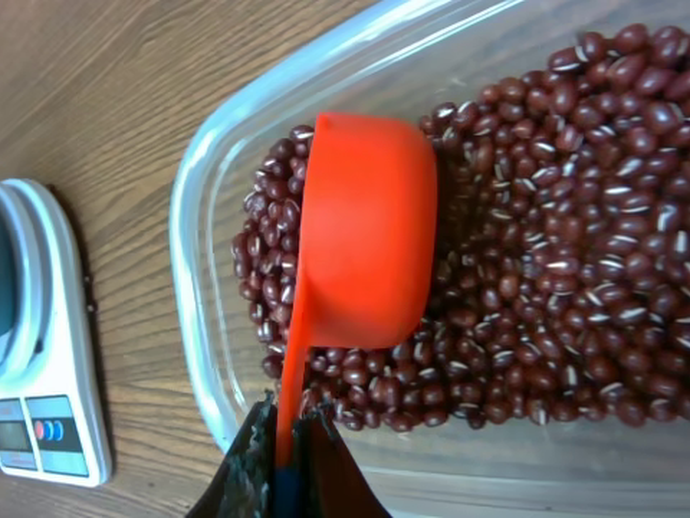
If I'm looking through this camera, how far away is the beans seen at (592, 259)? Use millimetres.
Around 127 mm.

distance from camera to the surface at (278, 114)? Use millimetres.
130 mm or so.

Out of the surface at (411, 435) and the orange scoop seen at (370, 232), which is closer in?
The orange scoop seen at (370, 232) is closer to the camera.

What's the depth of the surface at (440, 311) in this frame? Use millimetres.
Close to 144 mm.

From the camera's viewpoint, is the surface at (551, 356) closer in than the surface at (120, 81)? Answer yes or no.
Yes.

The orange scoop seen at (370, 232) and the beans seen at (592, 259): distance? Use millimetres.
Roughly 64 mm in a straight line.

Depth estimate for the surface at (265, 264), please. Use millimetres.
Estimated at 149 mm.

